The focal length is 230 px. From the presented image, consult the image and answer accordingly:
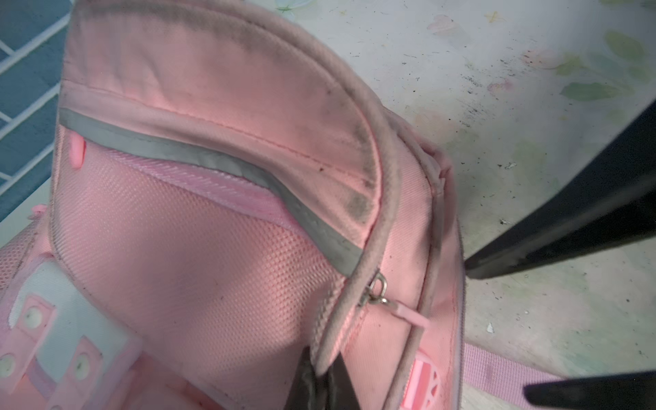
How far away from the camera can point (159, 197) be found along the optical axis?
0.115 metres

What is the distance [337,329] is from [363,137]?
61 millimetres

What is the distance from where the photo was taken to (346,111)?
0.072 meters

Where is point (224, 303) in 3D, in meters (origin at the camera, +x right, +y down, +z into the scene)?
(-0.044, 0.035, 0.107)

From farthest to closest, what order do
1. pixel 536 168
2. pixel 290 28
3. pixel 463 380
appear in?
pixel 536 168 → pixel 463 380 → pixel 290 28

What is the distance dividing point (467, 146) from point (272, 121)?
24.2cm

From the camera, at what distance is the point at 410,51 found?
12.16 inches

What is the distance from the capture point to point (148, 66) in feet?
0.316

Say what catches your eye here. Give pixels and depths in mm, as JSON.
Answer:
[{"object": "grey reflective strip", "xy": [213, 160], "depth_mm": 98}]

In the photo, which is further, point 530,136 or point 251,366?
point 530,136

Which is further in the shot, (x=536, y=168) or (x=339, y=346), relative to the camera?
(x=536, y=168)

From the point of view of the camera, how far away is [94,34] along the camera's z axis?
10.5 cm

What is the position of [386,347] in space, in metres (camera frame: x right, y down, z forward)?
(0.029, 0.049, 0.098)

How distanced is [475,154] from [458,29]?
0.636 ft

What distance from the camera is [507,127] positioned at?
0.809ft

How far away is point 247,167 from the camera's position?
0.300ft

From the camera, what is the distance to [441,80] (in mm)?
283
